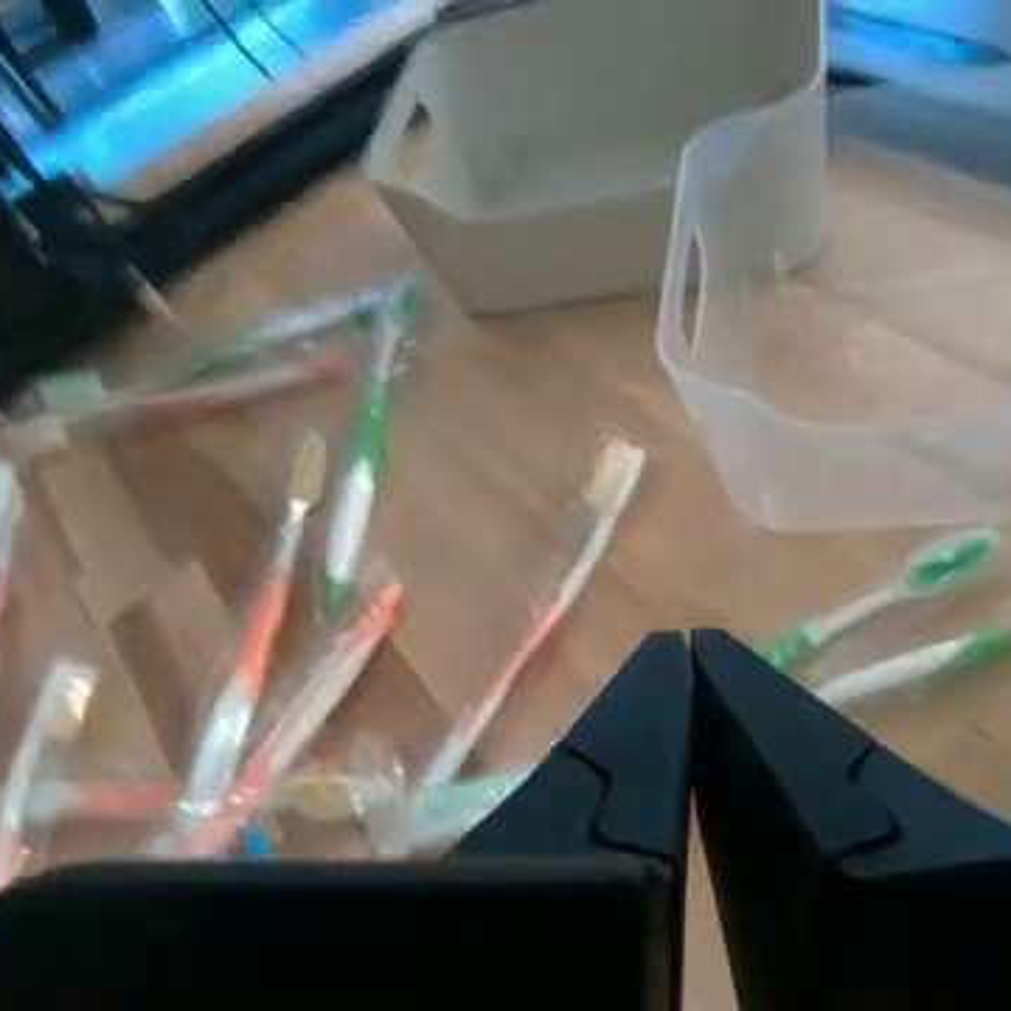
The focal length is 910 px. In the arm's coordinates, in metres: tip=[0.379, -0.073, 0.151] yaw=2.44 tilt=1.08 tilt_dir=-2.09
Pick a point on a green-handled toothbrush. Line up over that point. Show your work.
Green-handled toothbrush: pixel (400, 310)
Where the gripper would land: (858, 969)
Offset right in the image ~ -0.172 m
Offset up in the image ~ 0.306 m
Image right, in the arm's axes = (cos(yaw), sin(yaw)) = (cos(2.44), sin(2.44)) = (-0.764, 0.645)
Image up, in the arm's axes = (-sin(yaw), cos(yaw)) = (-0.645, -0.764)
Move = offset right * image right + offset up * image up = -0.172 * (-0.764, 0.645) + 0.306 * (-0.645, -0.764) = (-0.066, -0.345) m
Target = tip + move = (0.379, -0.073) + (-0.066, -0.345) = (0.313, -0.418) m
Distance to move = sqrt((-0.066)**2 + (-0.345)**2) = 0.351 m
Lined up before the move (within 0.02 m)? 0.351 >= 0.02, so no
